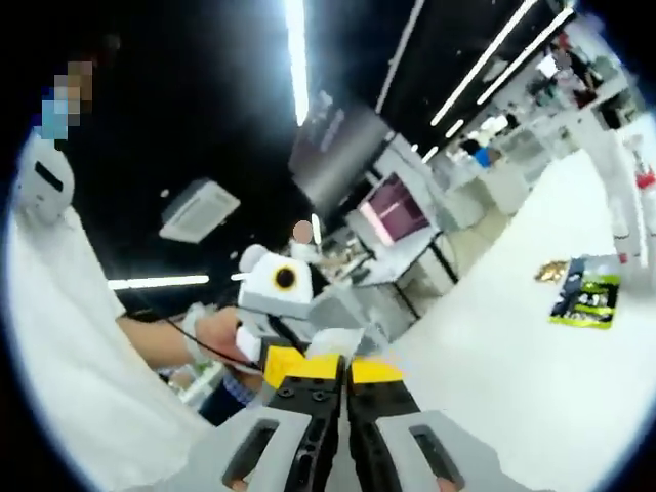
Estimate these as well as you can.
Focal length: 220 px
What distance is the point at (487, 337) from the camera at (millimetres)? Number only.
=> 282
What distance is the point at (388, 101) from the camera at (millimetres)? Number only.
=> 3213
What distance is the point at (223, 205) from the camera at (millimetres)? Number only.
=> 2369
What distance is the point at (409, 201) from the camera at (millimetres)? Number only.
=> 675
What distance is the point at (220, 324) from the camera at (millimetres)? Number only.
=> 217
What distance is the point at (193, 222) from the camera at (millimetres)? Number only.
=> 2101
